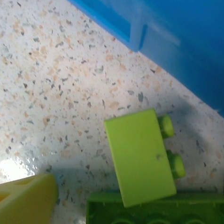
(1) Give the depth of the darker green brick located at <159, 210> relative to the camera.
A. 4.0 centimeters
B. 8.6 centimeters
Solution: B
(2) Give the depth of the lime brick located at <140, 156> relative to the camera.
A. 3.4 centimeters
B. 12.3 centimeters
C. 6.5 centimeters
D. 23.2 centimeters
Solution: C
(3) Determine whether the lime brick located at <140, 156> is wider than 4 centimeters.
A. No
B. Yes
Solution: A
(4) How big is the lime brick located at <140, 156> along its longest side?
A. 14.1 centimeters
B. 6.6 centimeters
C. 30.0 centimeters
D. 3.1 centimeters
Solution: D
